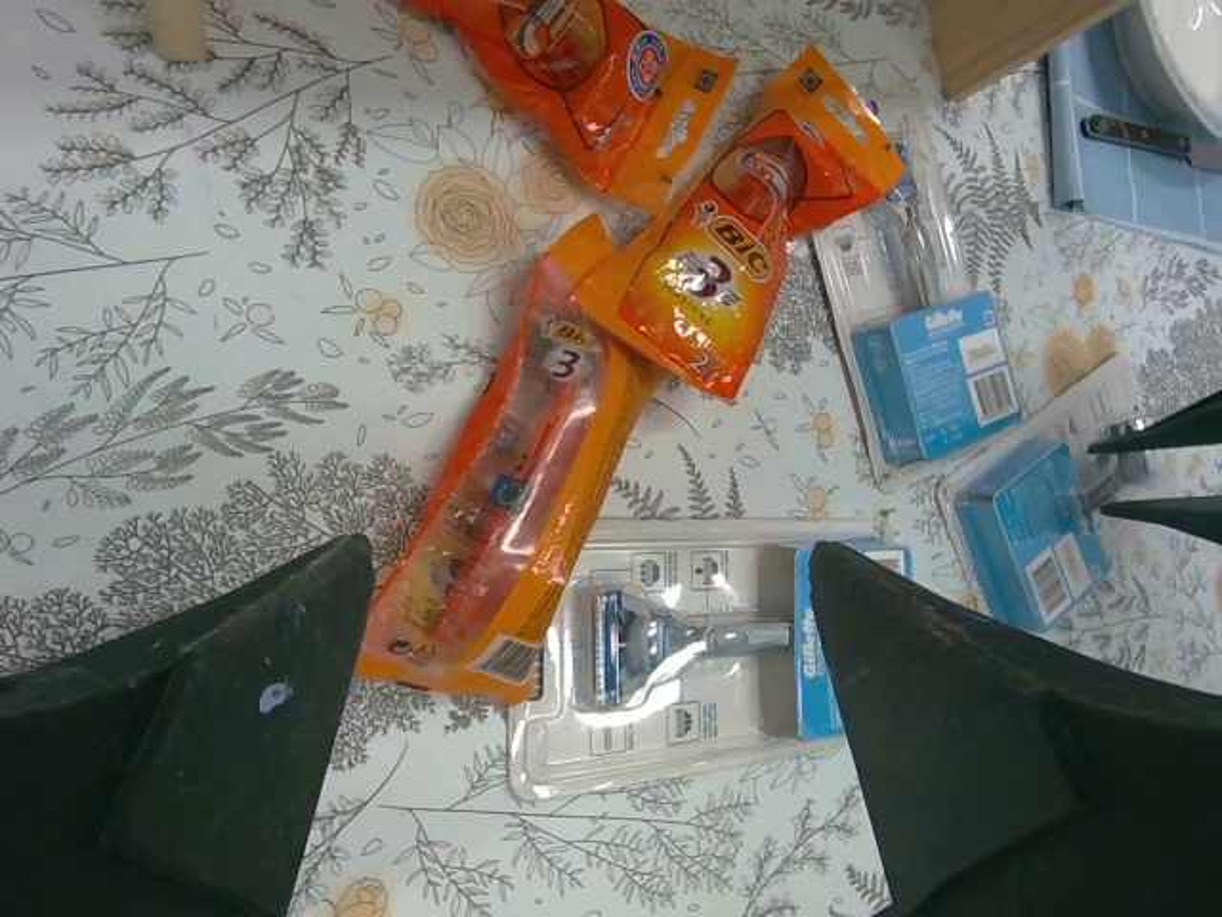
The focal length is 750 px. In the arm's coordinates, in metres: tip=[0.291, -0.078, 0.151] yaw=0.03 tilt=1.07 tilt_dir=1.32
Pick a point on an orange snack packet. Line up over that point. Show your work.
Orange snack packet: at (684, 295)
Where the gripper would land: (443, 557)
Offset right in the picture: about 0.086 m
Offset up in the picture: about 0.099 m
Picture right, in the arm's axes = (cos(yaw), sin(yaw)) = (cos(0.03), sin(0.03)) = (1.000, 0.030)
Picture up, in the arm's axes = (-sin(yaw), cos(yaw)) = (-0.030, 1.000)
Move = offset right * picture right + offset up * picture up = 0.086 * (1.000, 0.030) + 0.099 * (-0.030, 1.000) = (0.083, 0.102) m
New position = tip + move = (0.291, -0.078) + (0.083, 0.102) = (0.374, 0.024) m
Distance to move = sqrt(0.083^2 + 0.102^2) = 0.132 m
Already lined up (within 0.02 m)? 0.132 >= 0.02, so no
